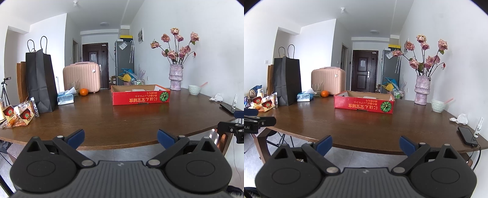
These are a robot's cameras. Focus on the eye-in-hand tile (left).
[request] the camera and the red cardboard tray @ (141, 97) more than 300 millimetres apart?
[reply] Yes
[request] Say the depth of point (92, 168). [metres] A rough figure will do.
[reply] 0.05 metres
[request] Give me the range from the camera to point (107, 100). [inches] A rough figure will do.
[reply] 26 inches
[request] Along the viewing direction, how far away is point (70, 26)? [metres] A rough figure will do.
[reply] 2.68 metres
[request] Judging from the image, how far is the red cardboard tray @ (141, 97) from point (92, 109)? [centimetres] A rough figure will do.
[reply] 26 centimetres
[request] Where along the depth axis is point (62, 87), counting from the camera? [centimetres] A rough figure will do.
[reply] 283 centimetres
